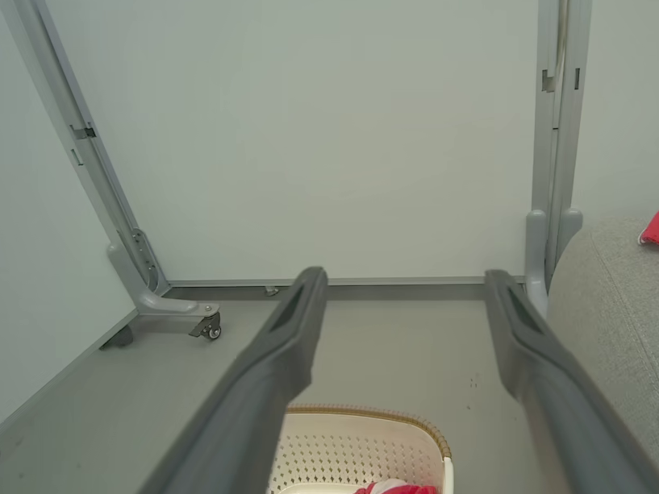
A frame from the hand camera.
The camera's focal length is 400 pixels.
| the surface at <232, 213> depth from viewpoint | 97.7 centimeters |
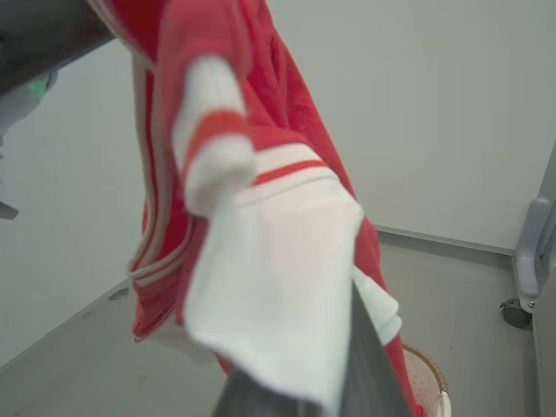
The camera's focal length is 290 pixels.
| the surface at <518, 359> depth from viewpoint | 51.8 centimeters |
